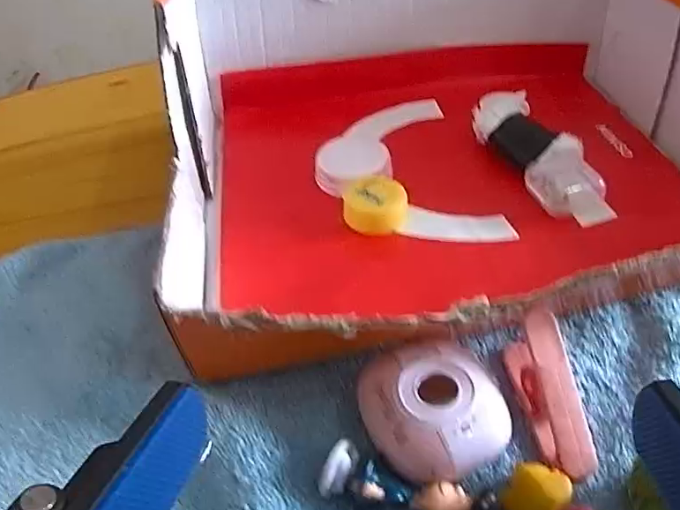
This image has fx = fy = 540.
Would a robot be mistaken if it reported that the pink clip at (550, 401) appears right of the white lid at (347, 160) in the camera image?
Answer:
no
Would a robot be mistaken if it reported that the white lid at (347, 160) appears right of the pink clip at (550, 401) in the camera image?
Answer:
yes
